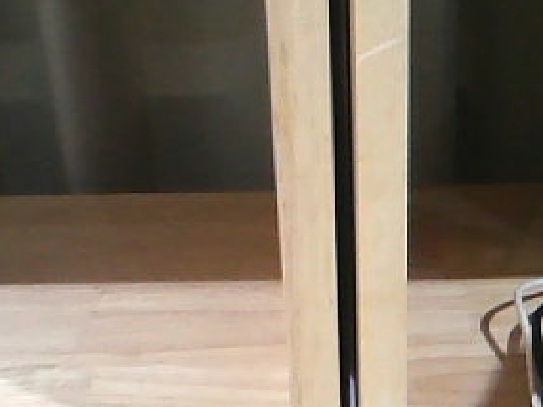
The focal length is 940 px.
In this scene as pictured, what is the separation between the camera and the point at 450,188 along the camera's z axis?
0.626 metres

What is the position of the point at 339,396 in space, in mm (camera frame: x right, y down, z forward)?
(23, 66, 320)

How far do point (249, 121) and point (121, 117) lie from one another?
92 millimetres

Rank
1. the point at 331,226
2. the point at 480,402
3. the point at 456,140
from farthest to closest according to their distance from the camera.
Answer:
the point at 456,140, the point at 480,402, the point at 331,226

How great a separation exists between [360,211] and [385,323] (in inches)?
1.73

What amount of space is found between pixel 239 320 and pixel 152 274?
0.074 meters

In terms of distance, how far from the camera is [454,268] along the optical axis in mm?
515

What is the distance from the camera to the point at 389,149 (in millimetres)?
297

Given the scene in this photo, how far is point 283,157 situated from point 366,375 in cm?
8.8

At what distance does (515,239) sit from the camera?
0.542 m

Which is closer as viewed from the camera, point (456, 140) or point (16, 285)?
point (16, 285)

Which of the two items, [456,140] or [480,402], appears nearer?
[480,402]

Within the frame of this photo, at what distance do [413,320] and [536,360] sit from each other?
0.080 m

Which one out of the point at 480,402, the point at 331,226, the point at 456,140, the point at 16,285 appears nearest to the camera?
the point at 331,226

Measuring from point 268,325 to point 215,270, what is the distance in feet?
0.232

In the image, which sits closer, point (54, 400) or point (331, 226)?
point (331, 226)

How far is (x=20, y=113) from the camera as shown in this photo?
0.707 metres

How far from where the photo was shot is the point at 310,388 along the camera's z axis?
1.074ft

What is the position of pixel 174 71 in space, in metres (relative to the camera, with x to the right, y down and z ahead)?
(-0.067, -0.093, 0.684)

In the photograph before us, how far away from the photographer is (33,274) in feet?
1.761

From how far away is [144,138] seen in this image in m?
0.704

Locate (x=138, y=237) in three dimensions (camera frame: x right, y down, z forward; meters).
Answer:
(-0.079, 0.021, 0.573)

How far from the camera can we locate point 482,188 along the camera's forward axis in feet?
2.032
